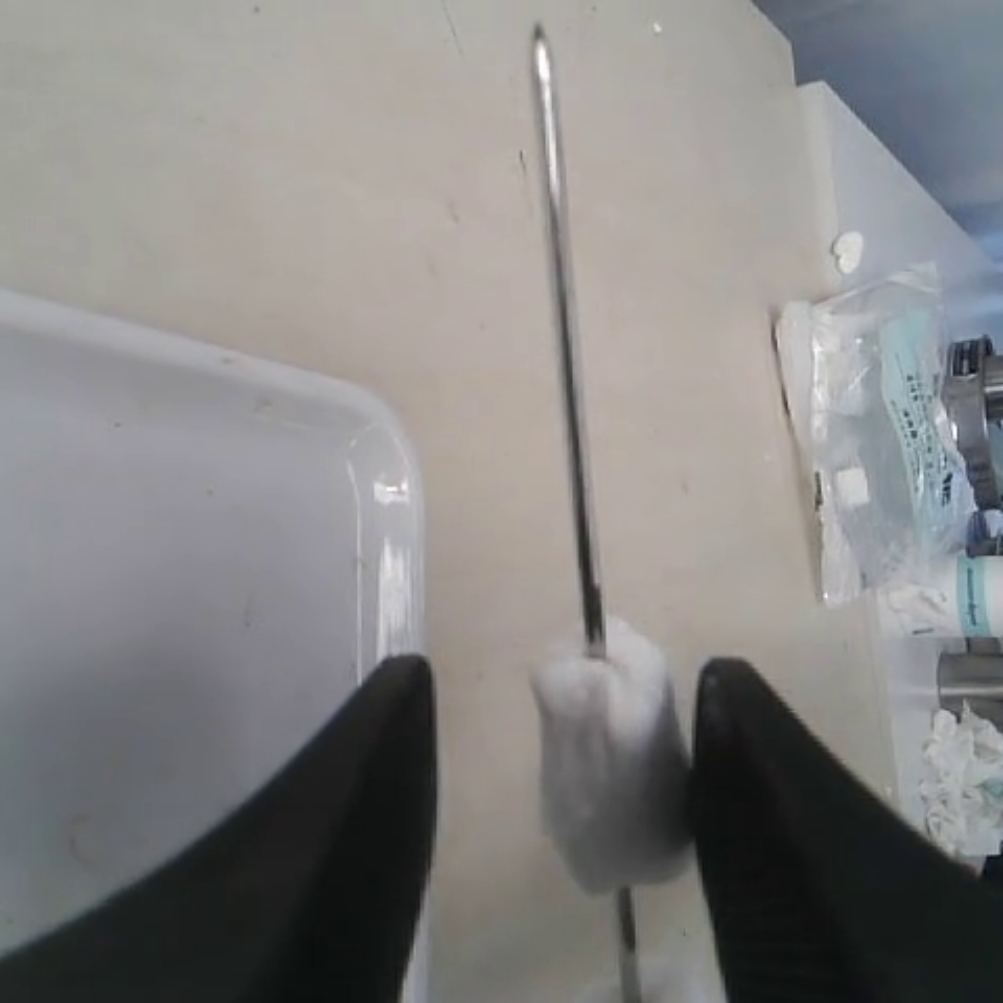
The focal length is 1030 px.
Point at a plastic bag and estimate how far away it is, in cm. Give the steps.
Location: (893, 485)
Endpoints: (875, 285), (900, 580)
Apparent span = √((900 − 875)² + (580 − 285)²) = 296 px
Physical span ≈ 21.6 cm
Depth = focal length × physical span / apparent span = 1030 × 21.6 / 296 = 75.2 cm
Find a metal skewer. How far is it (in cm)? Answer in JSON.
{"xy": [546, 88], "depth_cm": 42.4}
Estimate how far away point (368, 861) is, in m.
0.09
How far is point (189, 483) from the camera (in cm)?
23.5
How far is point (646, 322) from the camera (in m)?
0.48
